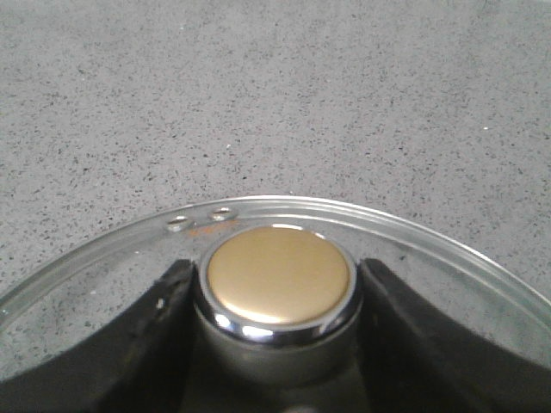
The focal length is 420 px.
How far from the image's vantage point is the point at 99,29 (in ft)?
1.222

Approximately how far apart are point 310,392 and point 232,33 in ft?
1.080

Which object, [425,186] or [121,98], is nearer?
[425,186]

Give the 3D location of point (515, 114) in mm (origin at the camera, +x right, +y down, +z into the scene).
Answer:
(174, -55, 311)

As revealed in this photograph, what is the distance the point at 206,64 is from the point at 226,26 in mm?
59

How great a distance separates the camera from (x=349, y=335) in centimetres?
10.3

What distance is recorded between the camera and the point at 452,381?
0.221ft

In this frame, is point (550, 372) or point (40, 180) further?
point (40, 180)

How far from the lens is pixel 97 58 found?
345 mm

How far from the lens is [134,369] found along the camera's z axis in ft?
0.238

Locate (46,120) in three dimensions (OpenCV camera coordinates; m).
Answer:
(-0.159, -0.048, 0.298)

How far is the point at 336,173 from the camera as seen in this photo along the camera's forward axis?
0.271m

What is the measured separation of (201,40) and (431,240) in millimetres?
250

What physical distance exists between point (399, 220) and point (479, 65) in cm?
18.1

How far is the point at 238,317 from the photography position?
3.70 inches

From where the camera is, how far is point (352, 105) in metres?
0.314

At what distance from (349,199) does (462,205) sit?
0.067 metres

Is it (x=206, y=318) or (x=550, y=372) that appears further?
(x=206, y=318)

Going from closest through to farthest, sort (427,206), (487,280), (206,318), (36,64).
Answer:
(206,318)
(487,280)
(427,206)
(36,64)

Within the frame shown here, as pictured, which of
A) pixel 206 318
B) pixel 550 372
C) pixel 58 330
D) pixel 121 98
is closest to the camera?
pixel 550 372

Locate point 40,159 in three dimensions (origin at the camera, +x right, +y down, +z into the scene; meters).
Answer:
(-0.151, -0.019, 0.274)

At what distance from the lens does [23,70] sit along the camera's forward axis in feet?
1.096

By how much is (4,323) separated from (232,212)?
124 mm
